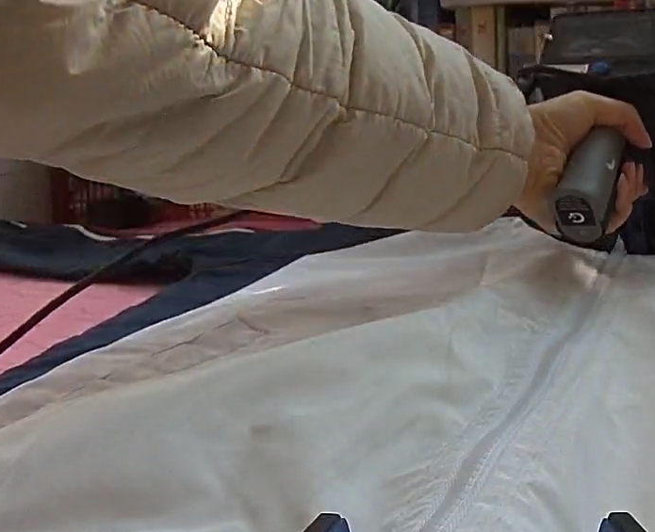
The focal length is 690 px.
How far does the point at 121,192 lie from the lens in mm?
869

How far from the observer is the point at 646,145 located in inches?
15.66

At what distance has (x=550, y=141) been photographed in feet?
1.247

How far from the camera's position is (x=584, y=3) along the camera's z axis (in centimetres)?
63.3

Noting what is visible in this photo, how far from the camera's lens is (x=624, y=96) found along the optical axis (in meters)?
0.394

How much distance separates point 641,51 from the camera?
39.0cm
